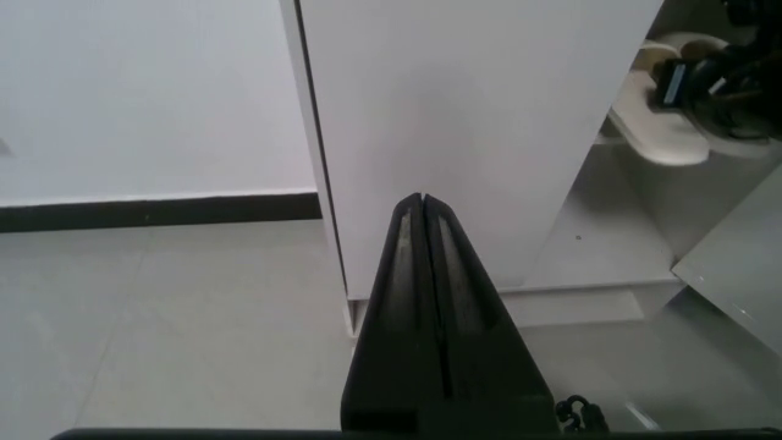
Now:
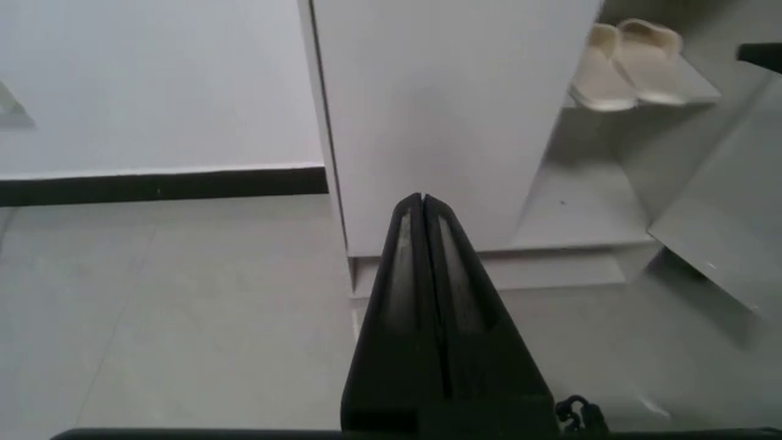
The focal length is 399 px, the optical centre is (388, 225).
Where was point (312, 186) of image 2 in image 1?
[306, 212]
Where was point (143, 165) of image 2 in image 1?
[129, 190]
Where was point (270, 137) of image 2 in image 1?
[264, 162]
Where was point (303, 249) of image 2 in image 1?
[299, 282]
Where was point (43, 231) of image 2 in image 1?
[23, 259]
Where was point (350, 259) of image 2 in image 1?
[349, 301]
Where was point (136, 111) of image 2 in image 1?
[119, 136]
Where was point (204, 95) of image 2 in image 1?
[192, 120]
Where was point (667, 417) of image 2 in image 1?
out of view
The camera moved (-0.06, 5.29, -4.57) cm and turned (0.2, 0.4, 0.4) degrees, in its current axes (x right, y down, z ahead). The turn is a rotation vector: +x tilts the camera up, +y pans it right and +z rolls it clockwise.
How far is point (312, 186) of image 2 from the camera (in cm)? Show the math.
In image 1: (306, 212)
Lens distortion: small
With the camera's turn undone = (306, 212) rotated by (-0.2, -0.4, -0.4) degrees = (303, 214)
Parallax in y = 214 - 186 = 28 px
Pixels from centre = 214 - 225 = -11 px
Depth = (focal length * move down - pixels from centre * move ahead) / parallax = (399 * 5.29 - (-11) * (-4.57)) / 28 = (2110.71 - 50.27) / 28 = 2060.44 / 28 = 73.6 cm
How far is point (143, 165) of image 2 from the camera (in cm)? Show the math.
In image 1: (129, 190)
Lens distortion: small
With the camera's turn undone = (129, 190) rotated by (-0.2, -0.4, -0.4) degrees = (125, 193)
Parallax in y = 193 - 165 = 28 px
Pixels from centre = 193 - 225 = -32 px
Depth = (focal length * move down - pixels from centre * move ahead) / parallax = (399 * 5.29 - (-32) * (-4.57)) / 28 = (2110.71 - 146.24) / 28 = 1964.47 / 28 = 70.2 cm
